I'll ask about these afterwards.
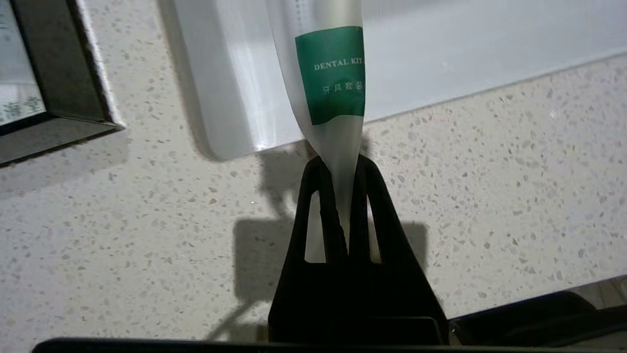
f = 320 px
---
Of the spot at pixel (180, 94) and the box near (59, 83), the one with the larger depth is the spot at pixel (180, 94).
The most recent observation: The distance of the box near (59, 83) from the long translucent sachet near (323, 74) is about 14.5 cm.
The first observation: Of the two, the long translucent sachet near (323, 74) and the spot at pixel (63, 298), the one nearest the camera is the long translucent sachet near (323, 74).
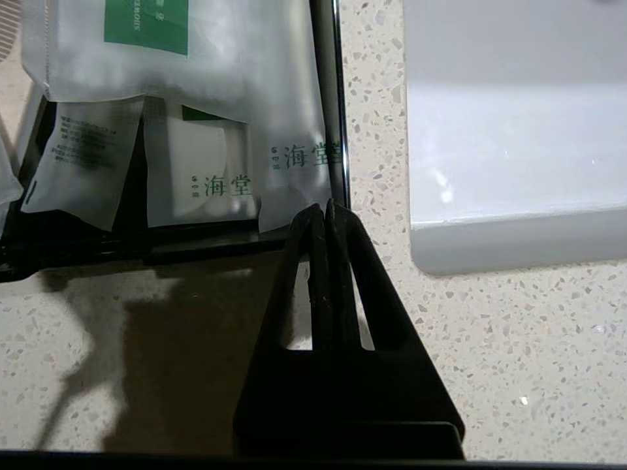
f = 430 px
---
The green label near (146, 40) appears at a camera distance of 14.7 cm.
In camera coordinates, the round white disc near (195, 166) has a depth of 17.8 cm.
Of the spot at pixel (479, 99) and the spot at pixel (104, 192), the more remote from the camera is the spot at pixel (479, 99).
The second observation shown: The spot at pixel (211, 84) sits 15.5 cm from the camera.
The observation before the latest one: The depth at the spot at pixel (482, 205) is 19.2 cm.
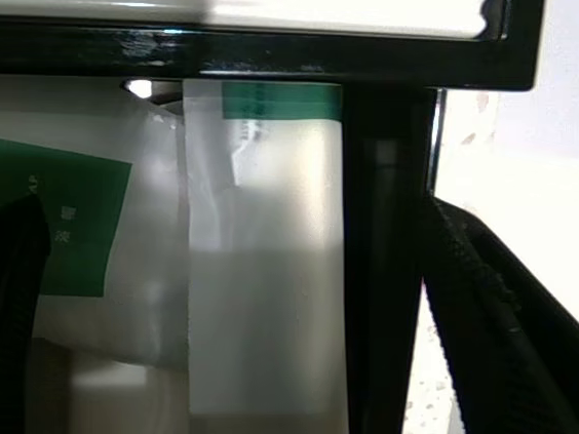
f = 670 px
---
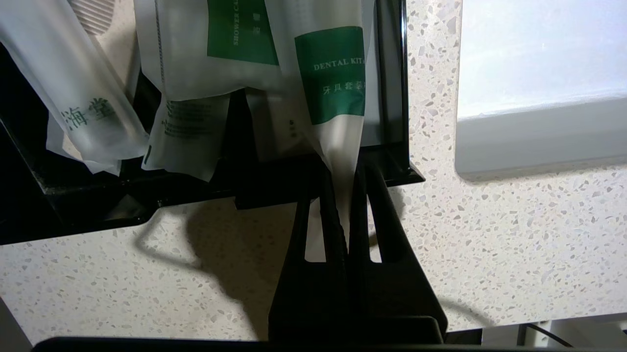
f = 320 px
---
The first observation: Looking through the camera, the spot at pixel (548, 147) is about 19.0 cm away.
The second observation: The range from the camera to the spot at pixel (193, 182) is 17.9 cm.
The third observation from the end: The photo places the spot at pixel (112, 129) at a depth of 16.3 cm.
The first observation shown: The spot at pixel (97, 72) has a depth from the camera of 19.7 cm.
